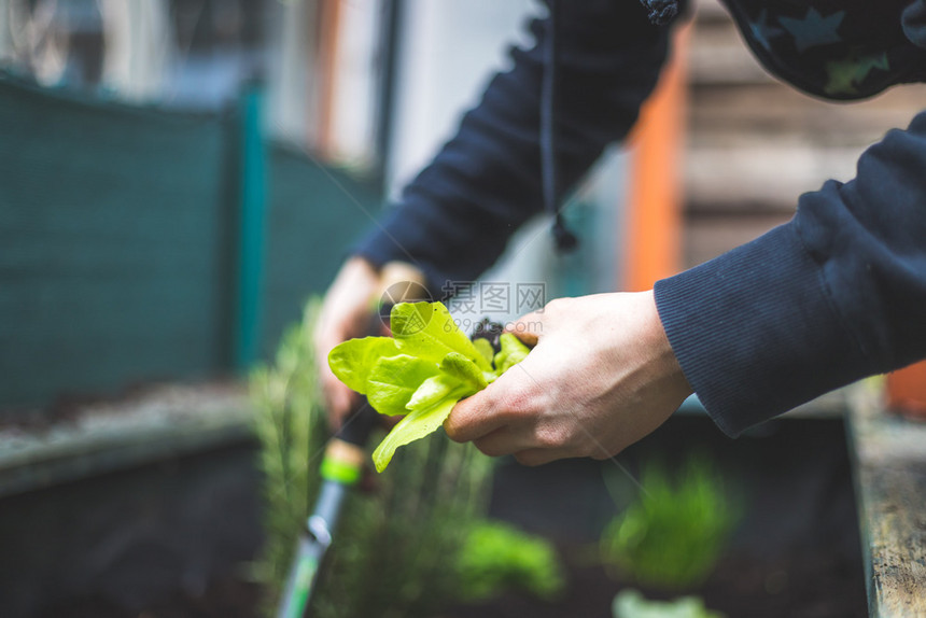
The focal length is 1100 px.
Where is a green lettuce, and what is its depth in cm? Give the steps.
Pixel: (419, 369)
Opposite edges: (352, 389), (520, 341)
Size in pixels = √((520 - 352)² + (389 - 341)²) = 175 px
Real size ≈ 7.5 cm
Distance from the camera = focal length × real size / size in pixels = 1100 × 7.5 / 175 = 47.1 cm
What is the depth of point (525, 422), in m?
0.46
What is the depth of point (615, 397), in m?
0.45
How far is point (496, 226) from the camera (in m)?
0.67
